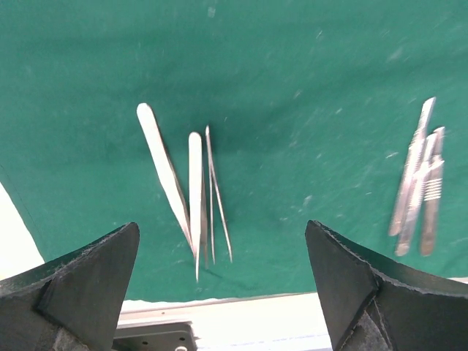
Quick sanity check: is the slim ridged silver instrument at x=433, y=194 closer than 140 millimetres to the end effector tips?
no
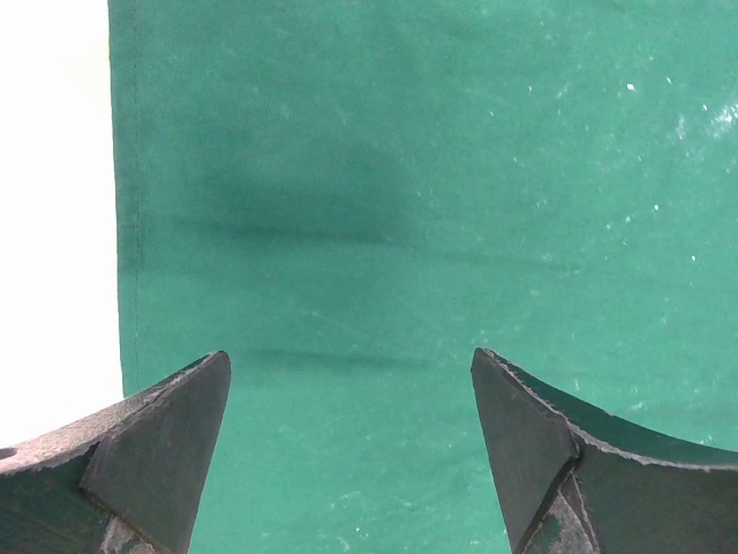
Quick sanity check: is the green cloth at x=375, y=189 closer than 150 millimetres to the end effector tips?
yes
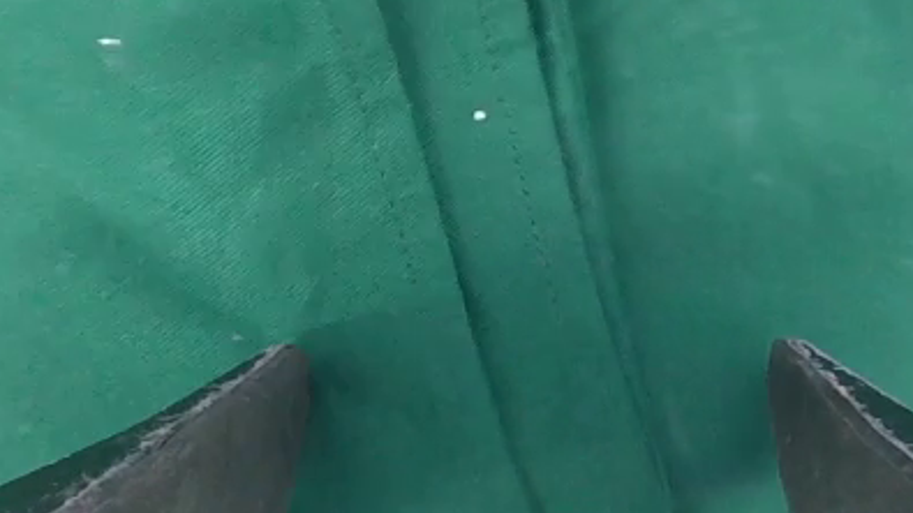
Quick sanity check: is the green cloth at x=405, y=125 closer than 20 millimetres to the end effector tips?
no
